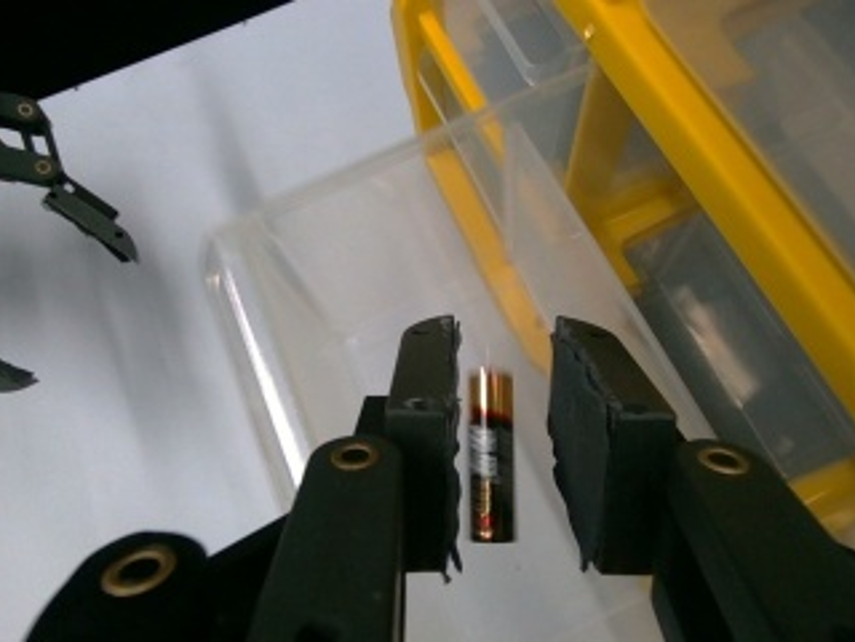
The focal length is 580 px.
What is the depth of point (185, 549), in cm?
5.9
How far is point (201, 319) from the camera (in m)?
0.34
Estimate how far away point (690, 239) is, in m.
0.20
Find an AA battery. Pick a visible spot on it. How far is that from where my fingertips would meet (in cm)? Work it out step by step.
Where the fingertips would meet: at (491, 354), depth ≈ 11.2 cm
AA battery: at (490, 383), depth ≈ 10.9 cm
Forward = object depth - fingertip depth = 10.9 - 11.2 = -0.3 cm
Right of the fingertips ≈ -0.1 cm
Down from the fingertips ≈ 0.5 cm
Distance = sqrt(forward^2 + right^2 + down^2) = sqrt((-0.3)^2 + (-0.1)^2 + 0.5^2) = 0.6 cm
